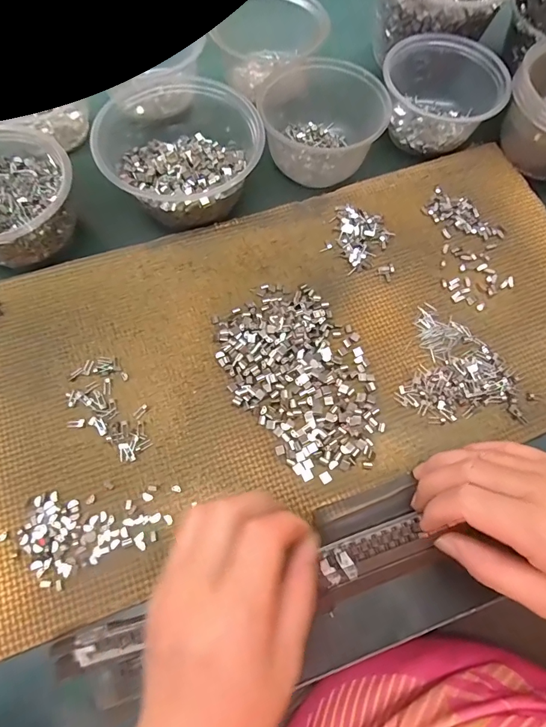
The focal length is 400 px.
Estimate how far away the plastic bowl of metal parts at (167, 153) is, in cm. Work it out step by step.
Endpoints: (89, 149), (264, 149)
Real size ≈ 15.4 cm
Apparent size = 264 - 89 = 175 px
Distance from the camera = focal length · real size / apparent size = 400 · 15.4 / 175 = 35.2 cm
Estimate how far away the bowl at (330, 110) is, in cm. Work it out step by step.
Endpoints: (256, 106), (391, 106)
Real size ≈ 12.7 cm
Apparent size = 391 - 256 = 135 px
Distance from the camera = focal length · real size / apparent size = 400 · 12.7 / 135 = 37.6 cm
